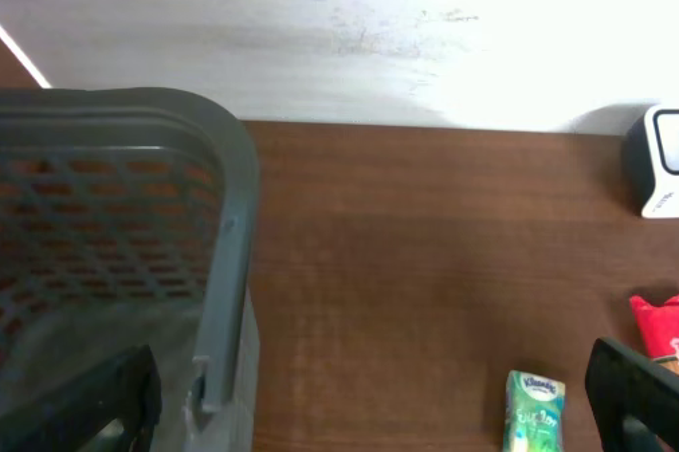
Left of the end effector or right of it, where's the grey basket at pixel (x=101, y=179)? left
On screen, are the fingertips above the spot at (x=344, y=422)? yes
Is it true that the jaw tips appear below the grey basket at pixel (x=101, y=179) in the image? yes
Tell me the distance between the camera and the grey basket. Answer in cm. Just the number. 28.0
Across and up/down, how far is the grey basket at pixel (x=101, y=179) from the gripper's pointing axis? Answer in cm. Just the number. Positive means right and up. -17.7, -3.2
